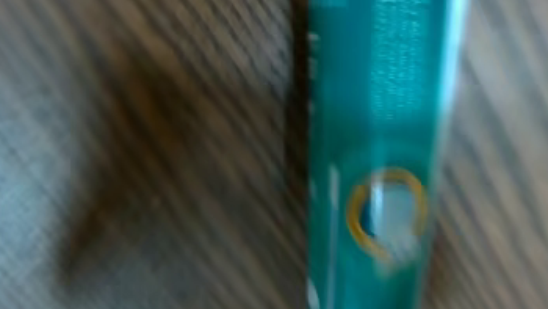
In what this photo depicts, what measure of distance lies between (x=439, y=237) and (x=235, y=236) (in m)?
0.044

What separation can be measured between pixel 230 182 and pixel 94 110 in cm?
2.9

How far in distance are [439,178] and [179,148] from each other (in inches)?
2.09

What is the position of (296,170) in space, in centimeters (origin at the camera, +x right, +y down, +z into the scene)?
(0.5, 0.3, 10.2)

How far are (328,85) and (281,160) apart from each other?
0.067ft

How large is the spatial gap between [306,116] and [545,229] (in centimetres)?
6.0

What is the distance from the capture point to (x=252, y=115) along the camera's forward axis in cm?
9.7

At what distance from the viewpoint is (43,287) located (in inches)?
4.15

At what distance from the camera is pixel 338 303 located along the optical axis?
99mm

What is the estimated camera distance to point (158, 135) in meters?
0.097

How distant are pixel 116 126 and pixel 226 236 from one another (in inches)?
1.22

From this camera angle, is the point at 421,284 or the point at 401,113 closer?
the point at 401,113

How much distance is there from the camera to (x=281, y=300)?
111 mm

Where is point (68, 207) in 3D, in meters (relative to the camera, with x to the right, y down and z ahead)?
(-0.041, 0.011, 0.100)

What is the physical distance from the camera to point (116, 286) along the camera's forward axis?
0.349ft

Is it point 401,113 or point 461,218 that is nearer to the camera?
point 401,113

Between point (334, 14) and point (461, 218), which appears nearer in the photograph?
point (334, 14)

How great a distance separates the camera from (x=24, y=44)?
0.295 ft

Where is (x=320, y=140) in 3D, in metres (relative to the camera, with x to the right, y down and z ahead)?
(0.008, -0.002, 0.092)

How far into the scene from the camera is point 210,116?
0.317ft

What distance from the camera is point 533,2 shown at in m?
0.095
